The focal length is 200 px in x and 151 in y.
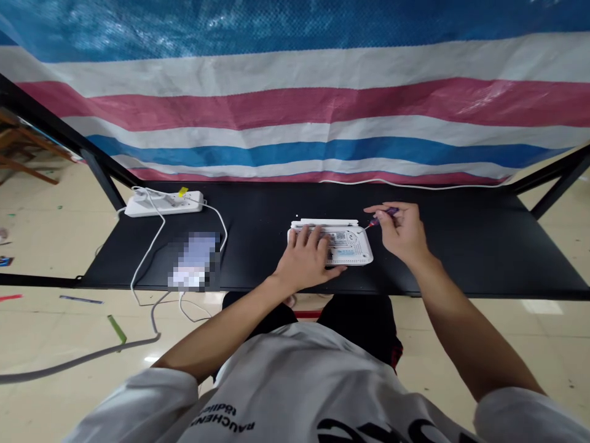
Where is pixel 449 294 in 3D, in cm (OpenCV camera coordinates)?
(24.4, 15.2, 31.2)

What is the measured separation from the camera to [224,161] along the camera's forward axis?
489mm

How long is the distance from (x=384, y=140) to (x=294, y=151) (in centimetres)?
19.9

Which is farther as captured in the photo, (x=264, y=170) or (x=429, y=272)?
(x=264, y=170)

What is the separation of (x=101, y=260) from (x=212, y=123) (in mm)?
495

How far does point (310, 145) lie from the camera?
446 millimetres

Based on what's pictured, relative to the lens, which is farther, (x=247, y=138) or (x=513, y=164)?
(x=513, y=164)

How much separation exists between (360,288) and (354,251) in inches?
4.53

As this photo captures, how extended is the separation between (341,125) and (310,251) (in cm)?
33.1

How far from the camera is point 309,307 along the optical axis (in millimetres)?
1025

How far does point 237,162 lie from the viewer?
488mm

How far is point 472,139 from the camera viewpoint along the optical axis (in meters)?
0.388

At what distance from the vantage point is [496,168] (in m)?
0.499

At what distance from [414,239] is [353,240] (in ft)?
0.445

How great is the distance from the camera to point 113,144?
0.489 metres

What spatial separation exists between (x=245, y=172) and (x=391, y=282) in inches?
20.01

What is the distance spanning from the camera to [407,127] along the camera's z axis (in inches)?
15.44

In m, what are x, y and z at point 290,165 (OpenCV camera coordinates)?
(-0.013, -0.195, 0.518)

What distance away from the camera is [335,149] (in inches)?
18.20

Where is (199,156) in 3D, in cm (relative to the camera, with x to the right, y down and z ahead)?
(-22.6, -20.4, 45.9)

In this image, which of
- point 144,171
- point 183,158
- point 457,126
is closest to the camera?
point 457,126

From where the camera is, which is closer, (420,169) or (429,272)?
(429,272)

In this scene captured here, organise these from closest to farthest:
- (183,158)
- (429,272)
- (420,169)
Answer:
(429,272) → (183,158) → (420,169)
